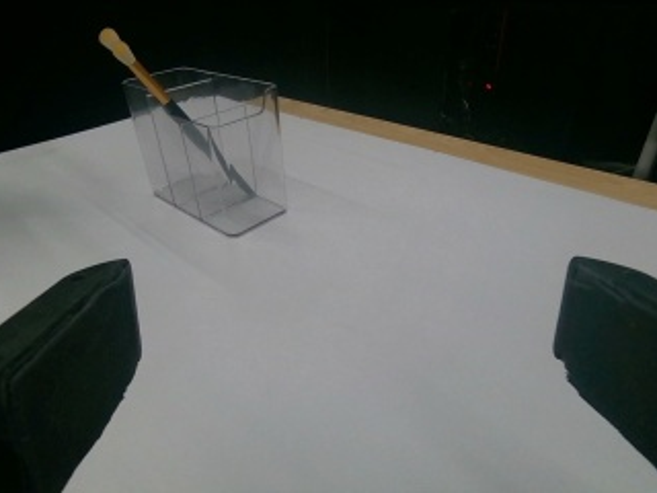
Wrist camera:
What's the 3D distance pixel 284,319 to the tools at 142,74? Give it in cm.
21.3
The tools at 142,74 — depth? Give it in cm.
32.3
What's the distance to pixel 284,319 from the camera position? Give it in cm.
26.0
Which has the larger depth value, pixel 376,183 or pixel 512,272?
pixel 376,183
Can you tell if pixel 655,399 is more than 5 cm away from the camera?
yes
